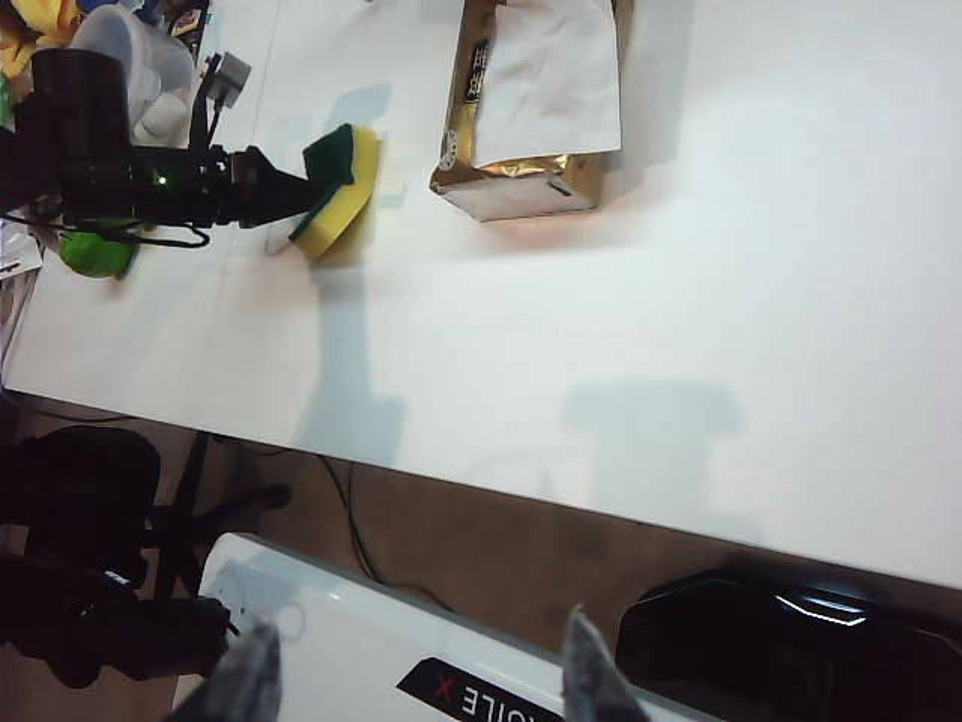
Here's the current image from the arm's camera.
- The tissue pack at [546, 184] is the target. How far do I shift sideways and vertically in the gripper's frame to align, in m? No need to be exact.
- right: 0.03 m; down: 0.04 m
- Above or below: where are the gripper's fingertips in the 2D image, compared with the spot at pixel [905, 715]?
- above
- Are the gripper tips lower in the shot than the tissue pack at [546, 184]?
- yes
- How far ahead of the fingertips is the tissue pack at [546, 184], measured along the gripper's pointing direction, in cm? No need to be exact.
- 32 cm
